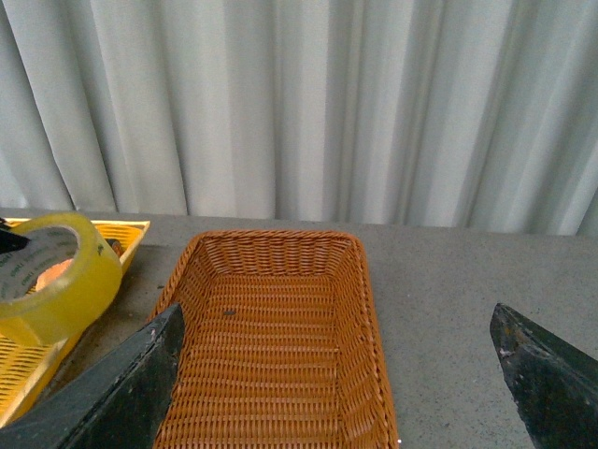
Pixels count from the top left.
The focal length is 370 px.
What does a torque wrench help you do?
It helps you tighten a bolt or nut to a set torque.
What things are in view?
brown basket, yellow tray, yellow ring-shaped roll, curtain, table, gripper fingers
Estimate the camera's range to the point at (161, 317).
8.9 cm
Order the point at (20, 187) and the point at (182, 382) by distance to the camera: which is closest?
The point at (182, 382)
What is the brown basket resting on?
a grey table
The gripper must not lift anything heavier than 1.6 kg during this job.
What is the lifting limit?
1.6 kg
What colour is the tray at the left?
yellow
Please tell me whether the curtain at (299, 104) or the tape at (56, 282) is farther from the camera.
The curtain
